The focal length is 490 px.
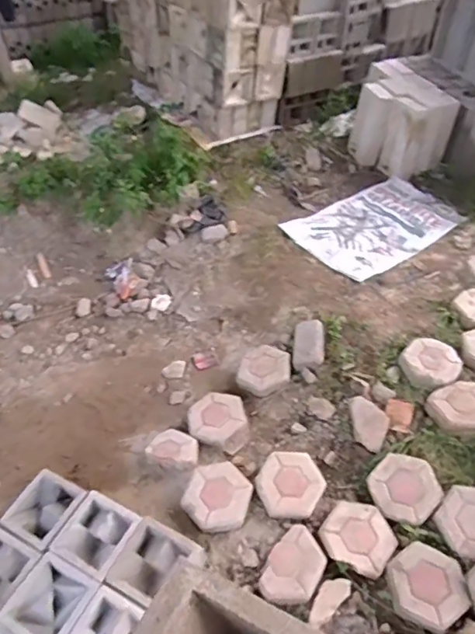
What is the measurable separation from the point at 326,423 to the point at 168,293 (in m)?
1.006

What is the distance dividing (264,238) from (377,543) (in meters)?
1.518

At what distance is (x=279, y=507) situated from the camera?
1.525 metres

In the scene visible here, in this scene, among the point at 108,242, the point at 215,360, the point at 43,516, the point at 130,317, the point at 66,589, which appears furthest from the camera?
the point at 108,242

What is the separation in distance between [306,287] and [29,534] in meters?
1.439

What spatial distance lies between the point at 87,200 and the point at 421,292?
1.787 m

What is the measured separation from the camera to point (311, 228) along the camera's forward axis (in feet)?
8.407

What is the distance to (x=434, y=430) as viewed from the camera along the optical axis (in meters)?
1.639

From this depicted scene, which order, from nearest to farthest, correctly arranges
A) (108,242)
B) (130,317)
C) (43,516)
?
(43,516)
(130,317)
(108,242)

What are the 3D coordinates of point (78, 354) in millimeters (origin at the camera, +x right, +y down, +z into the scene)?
(-679, 160, 2101)

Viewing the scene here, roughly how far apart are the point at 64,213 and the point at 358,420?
190.1cm

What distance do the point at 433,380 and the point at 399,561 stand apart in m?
0.628

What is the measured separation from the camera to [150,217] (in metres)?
2.665

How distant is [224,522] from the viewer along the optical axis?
1500mm

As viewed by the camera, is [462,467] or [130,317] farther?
[130,317]

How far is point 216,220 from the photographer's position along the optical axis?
8.521 feet

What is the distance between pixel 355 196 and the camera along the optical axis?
2.746 metres

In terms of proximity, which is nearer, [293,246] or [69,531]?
[69,531]

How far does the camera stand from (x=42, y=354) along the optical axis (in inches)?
82.13

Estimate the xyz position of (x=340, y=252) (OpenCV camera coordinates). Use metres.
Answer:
(0.493, -0.311, 2.367)

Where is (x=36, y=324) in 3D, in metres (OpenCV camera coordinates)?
(-0.902, 0.033, 2.218)

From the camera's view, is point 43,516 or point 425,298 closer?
point 43,516

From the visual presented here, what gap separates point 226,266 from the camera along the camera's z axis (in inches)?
94.49
